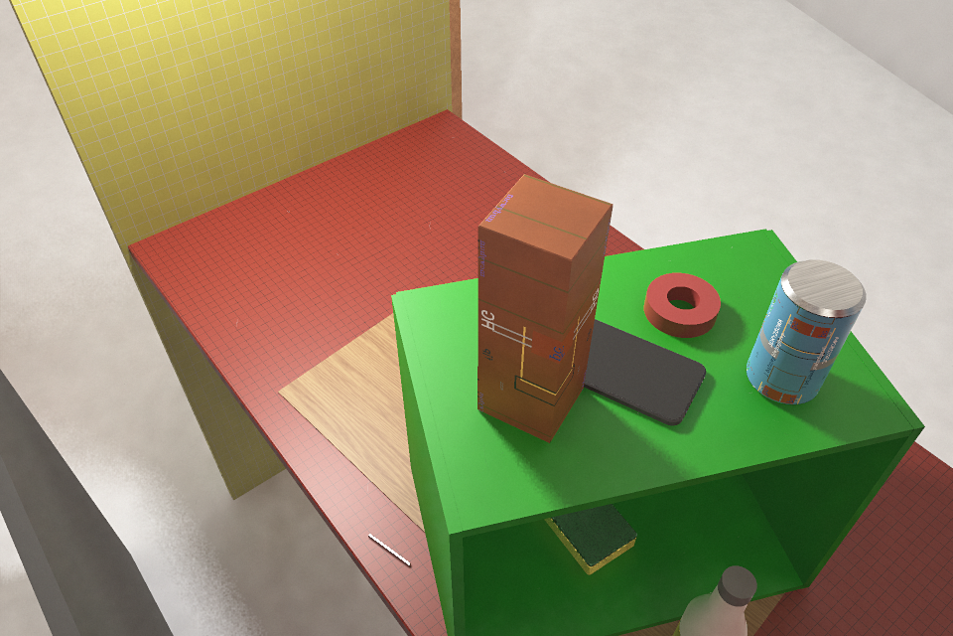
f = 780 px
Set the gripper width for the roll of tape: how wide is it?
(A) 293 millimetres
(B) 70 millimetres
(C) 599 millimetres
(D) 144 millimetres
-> (B) 70 millimetres
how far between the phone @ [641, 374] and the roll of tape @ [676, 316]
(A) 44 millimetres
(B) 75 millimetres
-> (B) 75 millimetres
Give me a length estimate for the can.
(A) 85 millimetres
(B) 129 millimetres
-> (B) 129 millimetres
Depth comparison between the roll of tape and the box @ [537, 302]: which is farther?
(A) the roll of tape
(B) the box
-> (A) the roll of tape
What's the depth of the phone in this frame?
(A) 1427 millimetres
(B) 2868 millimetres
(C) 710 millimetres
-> (C) 710 millimetres
